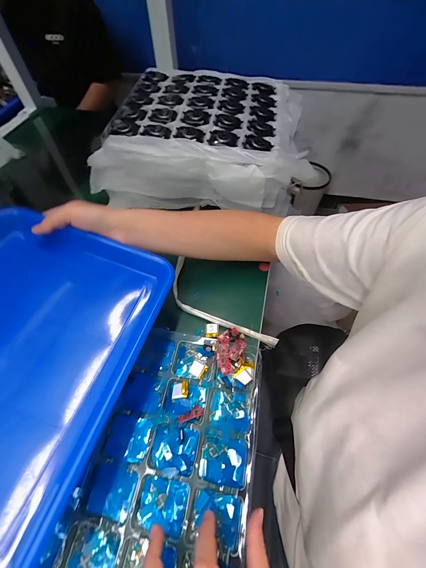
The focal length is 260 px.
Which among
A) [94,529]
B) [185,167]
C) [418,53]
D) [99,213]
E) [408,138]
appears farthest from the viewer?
[408,138]

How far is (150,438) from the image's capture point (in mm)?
291

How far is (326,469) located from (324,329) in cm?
25.1

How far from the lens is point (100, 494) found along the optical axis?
0.868ft

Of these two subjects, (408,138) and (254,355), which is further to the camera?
(408,138)

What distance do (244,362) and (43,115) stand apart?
896mm

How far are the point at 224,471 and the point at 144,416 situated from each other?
0.107 meters

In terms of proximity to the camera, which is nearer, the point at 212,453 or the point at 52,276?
the point at 212,453

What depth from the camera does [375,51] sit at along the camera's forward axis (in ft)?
2.017

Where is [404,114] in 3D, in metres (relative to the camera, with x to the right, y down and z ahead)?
(0.625, -0.553, 0.840)

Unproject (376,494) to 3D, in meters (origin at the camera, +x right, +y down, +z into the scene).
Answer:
(0.122, 0.157, 0.191)

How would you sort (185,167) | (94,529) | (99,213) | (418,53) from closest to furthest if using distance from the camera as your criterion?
(94,529)
(99,213)
(185,167)
(418,53)

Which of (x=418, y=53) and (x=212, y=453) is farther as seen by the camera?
(x=418, y=53)

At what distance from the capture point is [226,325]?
1.195 feet

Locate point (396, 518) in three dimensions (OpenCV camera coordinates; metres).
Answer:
(0.124, 0.158, 0.173)

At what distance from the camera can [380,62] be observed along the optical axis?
656 millimetres

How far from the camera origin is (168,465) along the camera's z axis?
27.6 cm

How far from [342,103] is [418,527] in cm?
105.8

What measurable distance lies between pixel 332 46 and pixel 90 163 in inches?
26.86

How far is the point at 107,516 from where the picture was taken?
256 mm

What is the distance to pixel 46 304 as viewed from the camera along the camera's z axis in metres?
0.329

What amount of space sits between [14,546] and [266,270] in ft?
1.298

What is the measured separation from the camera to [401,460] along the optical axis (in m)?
0.183
